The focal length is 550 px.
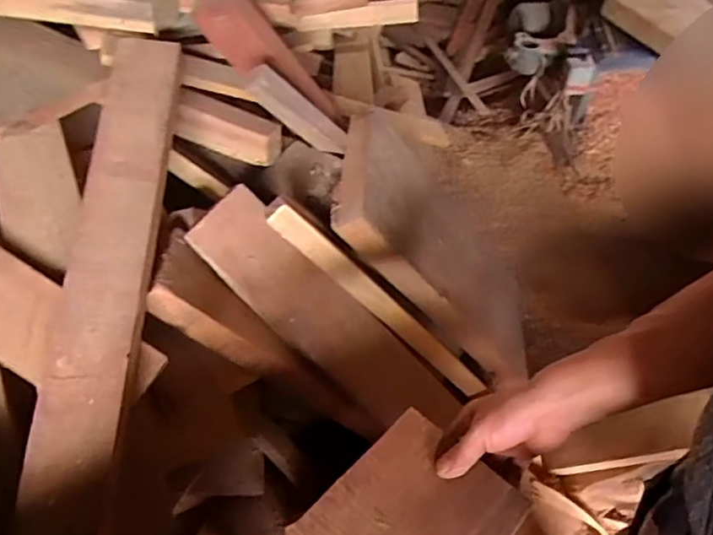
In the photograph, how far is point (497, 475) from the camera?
55.2cm

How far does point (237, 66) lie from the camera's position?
111.9cm

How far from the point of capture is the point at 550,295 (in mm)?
1574

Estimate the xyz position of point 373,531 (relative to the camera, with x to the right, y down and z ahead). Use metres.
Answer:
(0.016, 0.242, 0.509)

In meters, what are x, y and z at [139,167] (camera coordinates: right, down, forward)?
(-0.347, -0.160, 0.893)

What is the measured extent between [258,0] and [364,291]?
619 millimetres

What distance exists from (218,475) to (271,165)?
0.639 m

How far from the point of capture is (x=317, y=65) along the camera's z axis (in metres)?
1.676

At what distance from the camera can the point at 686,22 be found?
1389 millimetres

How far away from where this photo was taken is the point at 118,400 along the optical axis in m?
0.745

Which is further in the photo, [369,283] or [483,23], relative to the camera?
[483,23]

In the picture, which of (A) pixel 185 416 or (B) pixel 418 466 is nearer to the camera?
(B) pixel 418 466

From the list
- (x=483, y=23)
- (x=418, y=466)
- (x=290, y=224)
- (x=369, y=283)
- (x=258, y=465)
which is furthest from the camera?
(x=483, y=23)

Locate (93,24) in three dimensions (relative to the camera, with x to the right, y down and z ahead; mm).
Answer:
(-492, -454, 1043)

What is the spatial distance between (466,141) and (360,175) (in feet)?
3.070

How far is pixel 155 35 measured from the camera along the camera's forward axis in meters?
1.046

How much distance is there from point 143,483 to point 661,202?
1.508 metres

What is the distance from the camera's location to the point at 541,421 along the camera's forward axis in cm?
49.7

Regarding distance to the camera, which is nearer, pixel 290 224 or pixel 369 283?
pixel 290 224

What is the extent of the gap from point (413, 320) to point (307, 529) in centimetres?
63.6

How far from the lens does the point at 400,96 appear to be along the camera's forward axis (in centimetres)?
167.3

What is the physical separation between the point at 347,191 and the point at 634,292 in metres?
1.013

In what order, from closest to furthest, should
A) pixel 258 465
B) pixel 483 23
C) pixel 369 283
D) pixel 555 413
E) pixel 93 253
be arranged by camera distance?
1. pixel 555 413
2. pixel 93 253
3. pixel 369 283
4. pixel 258 465
5. pixel 483 23
